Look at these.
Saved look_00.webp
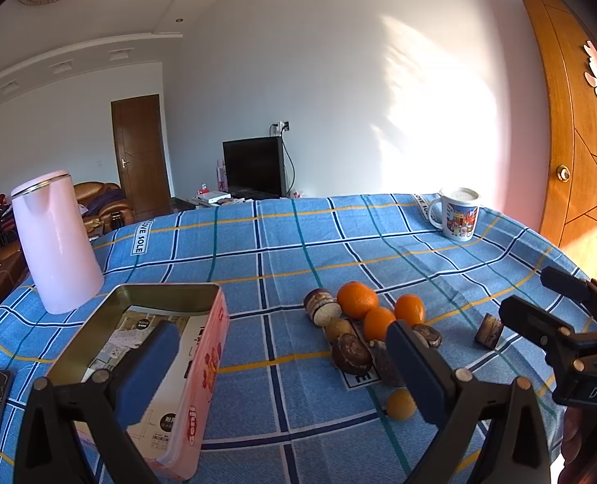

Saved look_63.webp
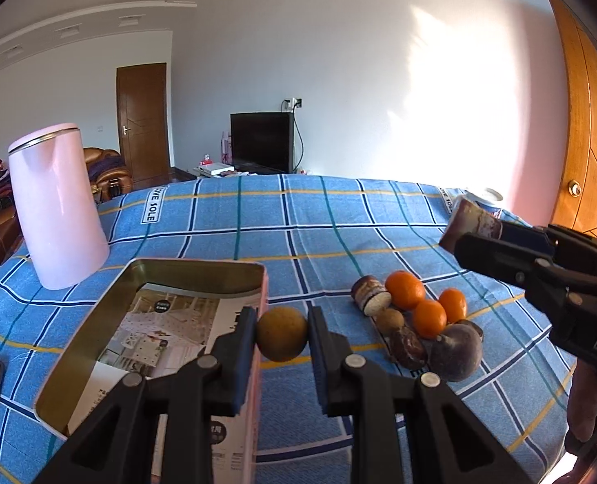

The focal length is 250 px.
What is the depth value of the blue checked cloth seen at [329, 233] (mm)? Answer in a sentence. The blue checked cloth seen at [329, 233] sits about 394 millimetres away.
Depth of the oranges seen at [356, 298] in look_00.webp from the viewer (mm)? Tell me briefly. Around 252 millimetres.
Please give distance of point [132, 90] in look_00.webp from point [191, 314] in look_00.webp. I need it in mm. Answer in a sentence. The distance is about 4544 millimetres.
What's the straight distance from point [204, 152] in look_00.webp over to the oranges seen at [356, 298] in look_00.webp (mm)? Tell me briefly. Close to 3009 millimetres.
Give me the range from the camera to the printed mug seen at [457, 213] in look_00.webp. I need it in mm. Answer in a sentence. It's roughly 424 millimetres from the lens.
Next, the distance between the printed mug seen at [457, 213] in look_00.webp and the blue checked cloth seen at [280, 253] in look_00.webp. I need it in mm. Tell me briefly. Approximately 357 millimetres.
